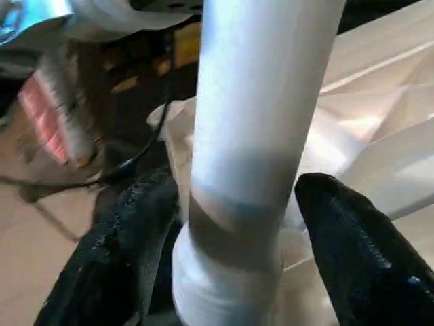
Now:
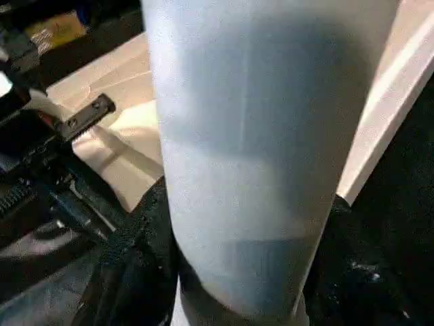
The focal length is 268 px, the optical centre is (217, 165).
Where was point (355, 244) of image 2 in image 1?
on the gripper
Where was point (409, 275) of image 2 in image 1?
out of view
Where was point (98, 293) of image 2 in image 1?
on the gripper
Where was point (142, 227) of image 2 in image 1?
on the gripper
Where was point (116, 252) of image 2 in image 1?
on the gripper
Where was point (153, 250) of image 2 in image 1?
on the gripper
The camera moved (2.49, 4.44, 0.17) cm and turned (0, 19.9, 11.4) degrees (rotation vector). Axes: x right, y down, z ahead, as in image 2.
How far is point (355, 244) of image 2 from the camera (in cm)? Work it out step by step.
In image 1: it moves with the camera, so can't triangulate
Depth by eye ≈ 6.6 cm
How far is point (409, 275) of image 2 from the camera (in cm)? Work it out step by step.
In image 1: out of view, so can't triangulate
Depth by eye ≈ 16.1 cm
